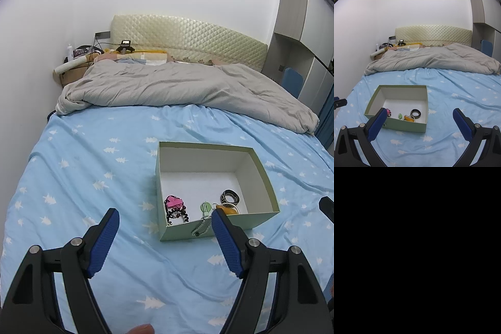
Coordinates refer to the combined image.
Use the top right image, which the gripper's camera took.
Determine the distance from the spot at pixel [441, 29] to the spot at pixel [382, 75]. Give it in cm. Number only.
146.9
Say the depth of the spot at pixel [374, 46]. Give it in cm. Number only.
140.2
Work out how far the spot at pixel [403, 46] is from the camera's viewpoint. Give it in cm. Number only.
133.2
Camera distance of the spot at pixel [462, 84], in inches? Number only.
18.9
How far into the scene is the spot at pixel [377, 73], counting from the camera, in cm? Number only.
71.8
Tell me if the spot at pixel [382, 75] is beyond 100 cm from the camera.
no
